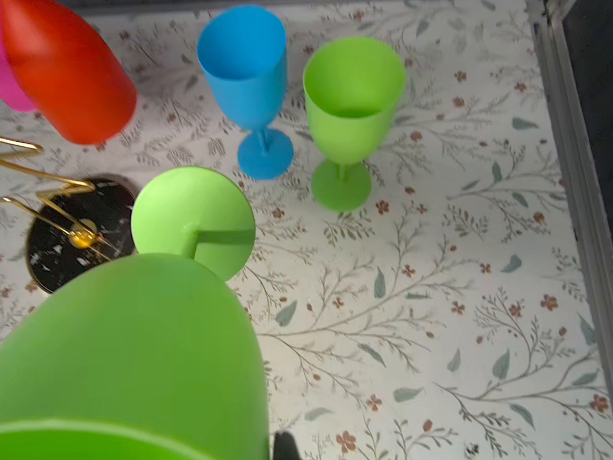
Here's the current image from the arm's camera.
Q: Looking at this photo, what's the depth of pixel 324,344? Reply in plain English.
A: Seen from the camera, pixel 324,344 lies at a depth of 15 inches.
Q: depth check: pixel 214,133 beyond pixel 46,315? Yes or no?
A: Yes
Q: Which of these two is further from the camera: pixel 48,64, pixel 236,37? Reply in plain English.
A: From the camera's viewpoint, the farther of pixel 48,64 and pixel 236,37 is pixel 236,37.
Q: What's the range from the camera to pixel 477,391? Reply in plain English.
A: Pixel 477,391 appears at a camera distance of 15 inches.
